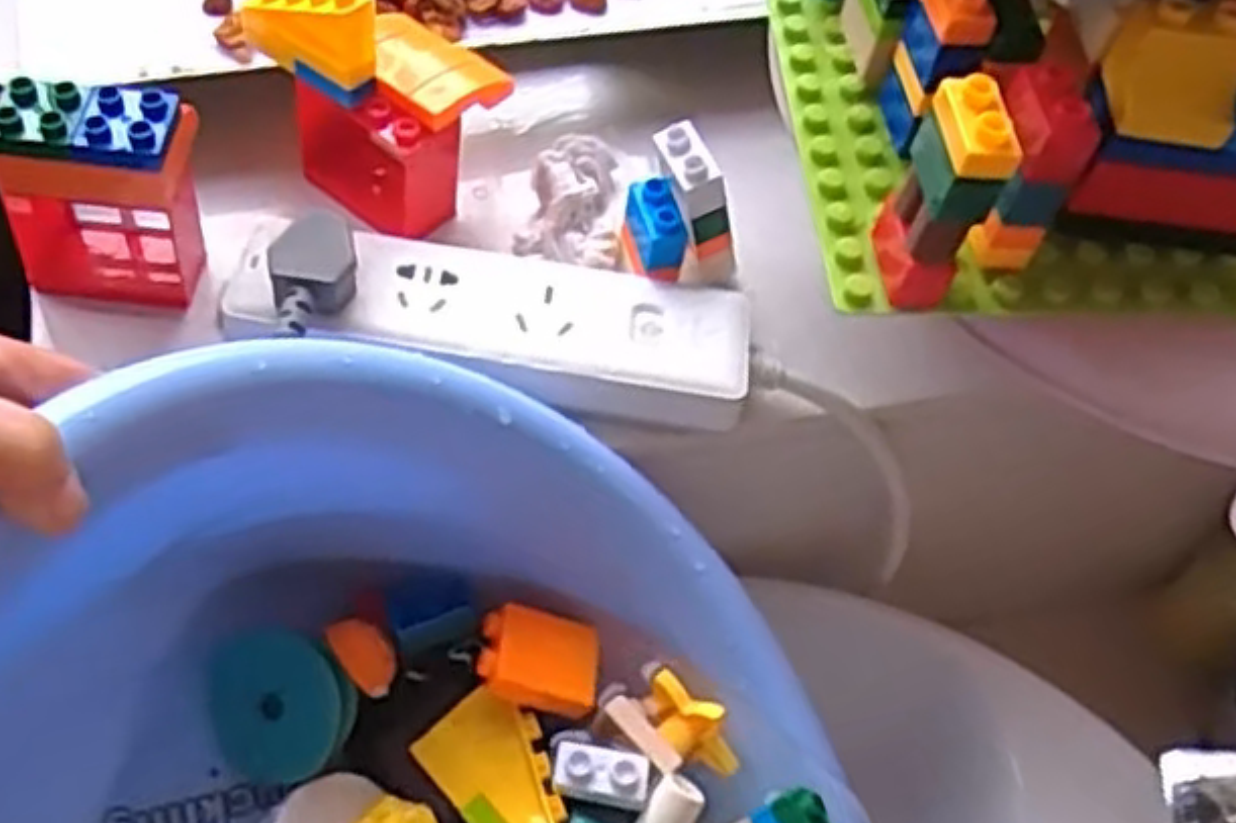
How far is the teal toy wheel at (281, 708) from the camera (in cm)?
46.4
